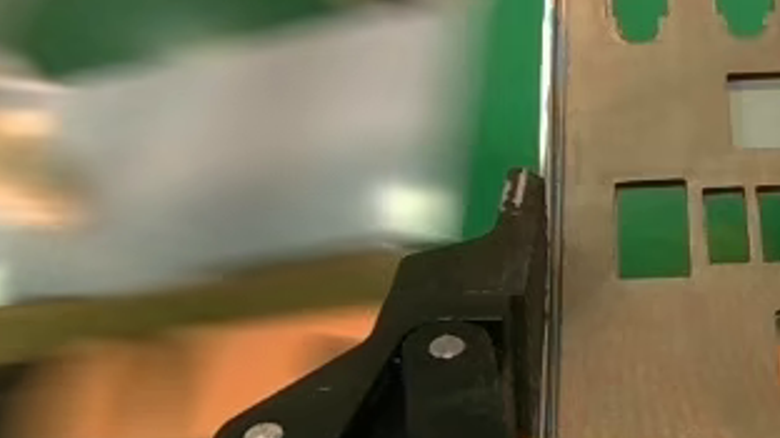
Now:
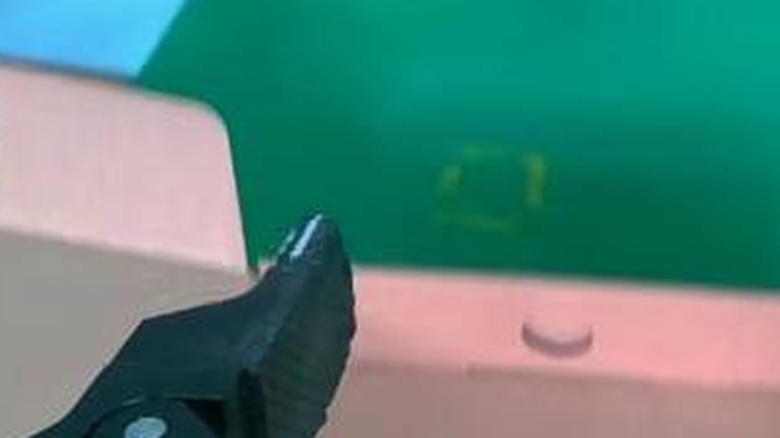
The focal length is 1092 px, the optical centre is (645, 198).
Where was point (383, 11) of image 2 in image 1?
hidden
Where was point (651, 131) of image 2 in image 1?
out of view
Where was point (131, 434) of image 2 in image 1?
on the gripper
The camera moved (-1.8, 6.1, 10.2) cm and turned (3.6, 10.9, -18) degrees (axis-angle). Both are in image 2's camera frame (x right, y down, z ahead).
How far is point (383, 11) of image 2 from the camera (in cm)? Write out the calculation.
Same point in image 1: hidden, so can't triangulate
Depth ≈ 44.0 cm
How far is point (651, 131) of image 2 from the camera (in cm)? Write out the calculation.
Same point in image 1: out of view, so can't triangulate
Depth ≈ 40.9 cm
